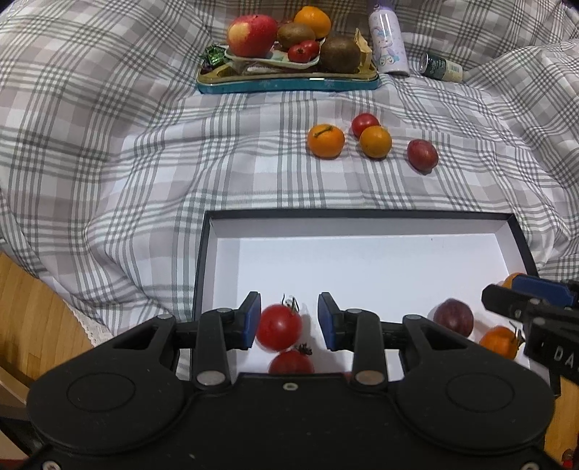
the point at (114, 148) camera distance:
31 cm
direct distance the point at (261, 33)–the point at (306, 73):
10 cm
far object the point at (439, 70) vs the point at (261, 33):
the point at (439, 70)
the point at (206, 303) distance to camera:
20 cm
the point at (350, 24) z distance from camera:
46 cm
the point at (306, 73) depth estimate:
37 cm
the point at (509, 147) range from camera:
33 cm
